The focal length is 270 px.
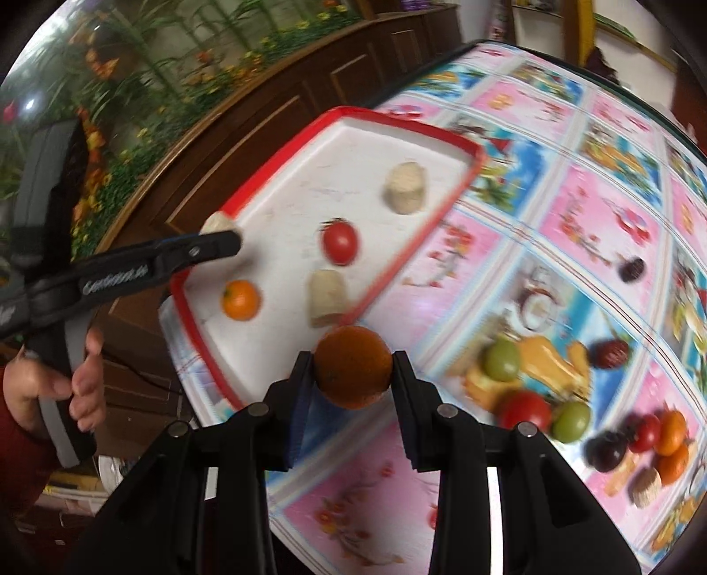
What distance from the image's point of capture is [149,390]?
2.972 ft

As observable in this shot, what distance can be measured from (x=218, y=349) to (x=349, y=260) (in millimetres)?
143

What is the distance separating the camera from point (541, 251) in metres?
0.170

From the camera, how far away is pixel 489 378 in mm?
152

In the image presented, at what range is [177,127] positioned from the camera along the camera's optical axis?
2.059 feet

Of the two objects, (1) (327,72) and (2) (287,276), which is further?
(1) (327,72)

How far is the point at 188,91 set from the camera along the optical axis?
592 mm

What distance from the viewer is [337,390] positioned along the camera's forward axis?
4.29 inches

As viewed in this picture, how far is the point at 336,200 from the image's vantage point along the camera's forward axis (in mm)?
251

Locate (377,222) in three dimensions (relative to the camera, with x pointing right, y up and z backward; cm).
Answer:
(2.3, 5.9, -22.5)

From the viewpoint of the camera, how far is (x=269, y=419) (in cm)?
7.4

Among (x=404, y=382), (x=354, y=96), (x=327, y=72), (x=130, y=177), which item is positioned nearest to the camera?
(x=404, y=382)

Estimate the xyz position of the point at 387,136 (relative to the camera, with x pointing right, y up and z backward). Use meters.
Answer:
(0.041, 0.175, -0.269)

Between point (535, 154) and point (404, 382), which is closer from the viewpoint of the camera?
point (404, 382)

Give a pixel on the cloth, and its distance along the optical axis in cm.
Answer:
(575,212), 16.9 cm

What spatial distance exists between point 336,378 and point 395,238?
138 millimetres

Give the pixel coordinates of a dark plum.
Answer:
[610, 449]

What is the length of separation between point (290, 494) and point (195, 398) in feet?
0.391

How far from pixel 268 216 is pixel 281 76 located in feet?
2.716

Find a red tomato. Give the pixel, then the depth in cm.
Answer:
(526,409), 11.5 cm
